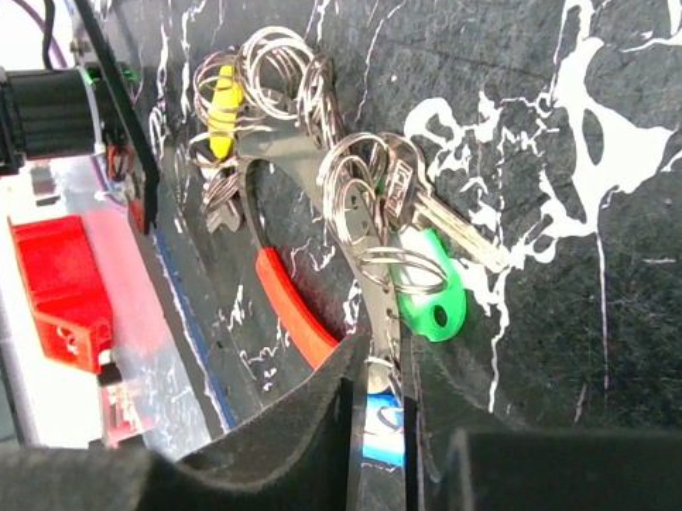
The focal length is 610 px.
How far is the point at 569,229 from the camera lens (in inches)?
4.57

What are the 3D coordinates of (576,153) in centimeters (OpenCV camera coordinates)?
(4.4, -1.9, 11.1)

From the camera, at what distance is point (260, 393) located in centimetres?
31.2

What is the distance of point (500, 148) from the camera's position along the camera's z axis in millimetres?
129

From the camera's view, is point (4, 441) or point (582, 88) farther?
point (4, 441)

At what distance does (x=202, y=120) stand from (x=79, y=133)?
20.2 centimetres

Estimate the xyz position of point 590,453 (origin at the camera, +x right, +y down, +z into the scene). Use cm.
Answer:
(1.4, 1.1, 3.2)

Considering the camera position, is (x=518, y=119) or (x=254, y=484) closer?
(x=254, y=484)

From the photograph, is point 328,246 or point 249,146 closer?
point 328,246

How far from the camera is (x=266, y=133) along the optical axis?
0.752 feet

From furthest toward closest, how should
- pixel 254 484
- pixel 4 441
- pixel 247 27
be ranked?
pixel 4 441 → pixel 247 27 → pixel 254 484

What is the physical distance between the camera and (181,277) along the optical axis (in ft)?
1.36

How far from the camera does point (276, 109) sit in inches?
8.48

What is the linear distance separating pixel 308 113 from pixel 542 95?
94 millimetres

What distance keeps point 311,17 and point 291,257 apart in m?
0.09

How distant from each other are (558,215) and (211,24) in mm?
197

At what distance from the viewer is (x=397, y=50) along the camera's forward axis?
0.507 feet

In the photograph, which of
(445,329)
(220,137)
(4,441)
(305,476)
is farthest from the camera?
(4,441)

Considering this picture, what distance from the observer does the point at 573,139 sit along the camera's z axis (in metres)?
0.11

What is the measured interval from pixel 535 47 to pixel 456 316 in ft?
0.22

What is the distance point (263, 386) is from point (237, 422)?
73mm

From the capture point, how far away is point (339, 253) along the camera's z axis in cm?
20.5

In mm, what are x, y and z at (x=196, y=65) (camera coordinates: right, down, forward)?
(-65, -86, 291)
